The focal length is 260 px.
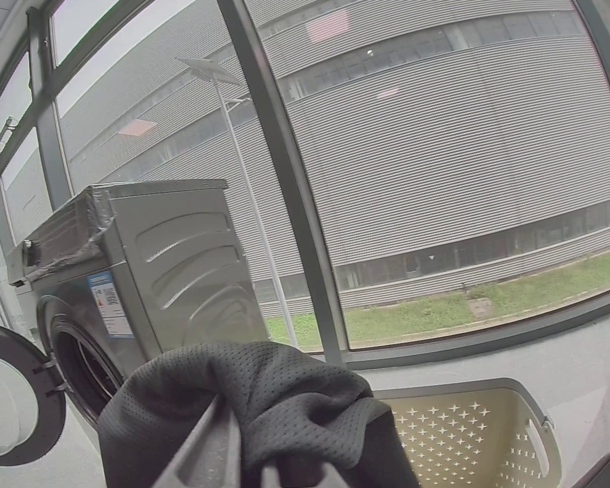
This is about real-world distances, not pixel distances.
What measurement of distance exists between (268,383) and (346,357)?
1.081m

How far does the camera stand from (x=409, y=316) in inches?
40.79

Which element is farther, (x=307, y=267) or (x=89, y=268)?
(x=307, y=267)

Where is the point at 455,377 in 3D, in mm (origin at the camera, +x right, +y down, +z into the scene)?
(554, 464, 849)

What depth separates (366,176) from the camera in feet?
3.147

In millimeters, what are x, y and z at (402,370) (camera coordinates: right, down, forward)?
(400, 487, 982)

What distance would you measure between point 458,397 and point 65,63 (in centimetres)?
245.1

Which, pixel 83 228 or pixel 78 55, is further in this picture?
pixel 78 55

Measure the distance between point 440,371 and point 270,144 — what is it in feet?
3.365

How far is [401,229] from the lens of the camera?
3.197ft

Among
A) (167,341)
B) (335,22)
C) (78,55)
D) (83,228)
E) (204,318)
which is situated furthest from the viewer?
(78,55)

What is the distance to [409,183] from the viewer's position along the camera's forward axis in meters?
0.933

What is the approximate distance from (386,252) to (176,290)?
0.788 meters

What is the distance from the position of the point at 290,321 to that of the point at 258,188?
0.562m

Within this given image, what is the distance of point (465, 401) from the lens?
1.414ft

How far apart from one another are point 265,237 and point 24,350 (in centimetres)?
88.8

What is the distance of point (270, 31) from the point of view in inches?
33.96

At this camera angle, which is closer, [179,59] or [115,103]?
[179,59]

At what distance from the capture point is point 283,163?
86.6 centimetres

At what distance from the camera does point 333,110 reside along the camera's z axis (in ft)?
3.035

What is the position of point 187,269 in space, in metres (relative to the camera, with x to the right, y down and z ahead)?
(-0.218, 0.048, 0.460)

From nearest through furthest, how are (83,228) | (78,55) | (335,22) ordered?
(83,228) → (335,22) → (78,55)

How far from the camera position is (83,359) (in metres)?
0.535
